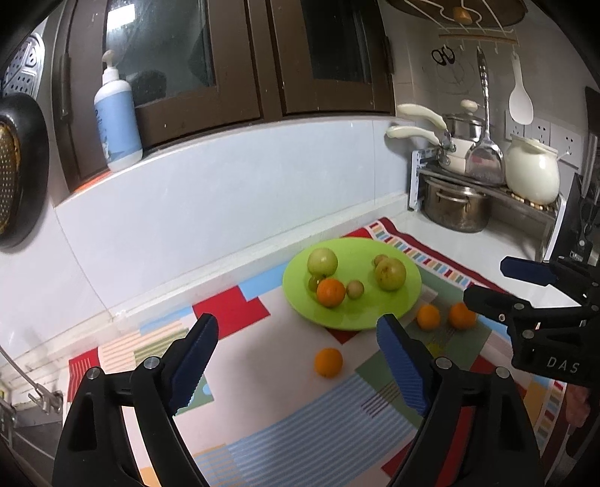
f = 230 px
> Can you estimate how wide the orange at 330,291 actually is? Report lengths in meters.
0.040 meters.
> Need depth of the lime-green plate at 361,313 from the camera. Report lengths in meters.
0.299 meters.
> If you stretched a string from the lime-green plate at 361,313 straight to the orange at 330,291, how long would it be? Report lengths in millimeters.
53 millimeters.
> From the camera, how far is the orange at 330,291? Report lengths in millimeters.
306 millimeters.
